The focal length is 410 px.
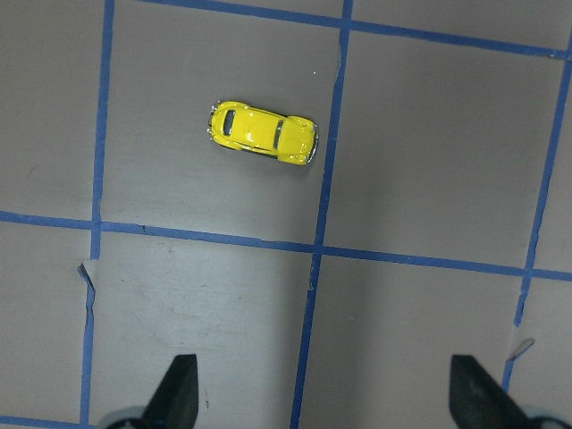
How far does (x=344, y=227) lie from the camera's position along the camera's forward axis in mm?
456

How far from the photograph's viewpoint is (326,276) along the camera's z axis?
0.46m

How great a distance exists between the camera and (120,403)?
1.549ft

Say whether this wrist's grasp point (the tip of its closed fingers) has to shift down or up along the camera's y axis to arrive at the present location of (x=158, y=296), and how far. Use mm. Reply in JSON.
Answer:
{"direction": "down", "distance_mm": 33}

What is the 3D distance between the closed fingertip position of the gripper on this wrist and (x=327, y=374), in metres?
0.34

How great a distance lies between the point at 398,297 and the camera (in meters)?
0.47

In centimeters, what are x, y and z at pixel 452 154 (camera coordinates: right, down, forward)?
(17.7, -6.5, 45.0)

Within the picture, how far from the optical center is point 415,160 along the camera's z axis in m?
0.45

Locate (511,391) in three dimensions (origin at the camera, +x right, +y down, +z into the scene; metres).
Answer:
(0.263, 0.210, 0.488)

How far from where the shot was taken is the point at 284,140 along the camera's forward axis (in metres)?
0.41

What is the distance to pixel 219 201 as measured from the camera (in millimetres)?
448

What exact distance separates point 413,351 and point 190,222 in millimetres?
293

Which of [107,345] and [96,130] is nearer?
[96,130]

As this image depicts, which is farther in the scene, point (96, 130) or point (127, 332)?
point (127, 332)

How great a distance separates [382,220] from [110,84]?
32.3 cm

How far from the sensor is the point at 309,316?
1.533 feet

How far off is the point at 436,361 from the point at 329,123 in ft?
0.98

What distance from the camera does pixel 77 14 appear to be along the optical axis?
0.42 meters

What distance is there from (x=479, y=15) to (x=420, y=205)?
20.8 centimetres

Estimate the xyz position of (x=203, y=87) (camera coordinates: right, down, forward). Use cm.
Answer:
(-9.1, -13.3, 43.3)

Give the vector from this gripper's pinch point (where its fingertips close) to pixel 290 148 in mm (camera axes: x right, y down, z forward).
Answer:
(-11, -124, 254)

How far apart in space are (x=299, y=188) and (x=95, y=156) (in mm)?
219

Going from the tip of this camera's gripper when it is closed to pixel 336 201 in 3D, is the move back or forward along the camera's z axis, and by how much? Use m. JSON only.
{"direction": "forward", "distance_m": 0.292}

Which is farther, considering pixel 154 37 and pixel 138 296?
pixel 138 296

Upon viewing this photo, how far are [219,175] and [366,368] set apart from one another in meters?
0.28
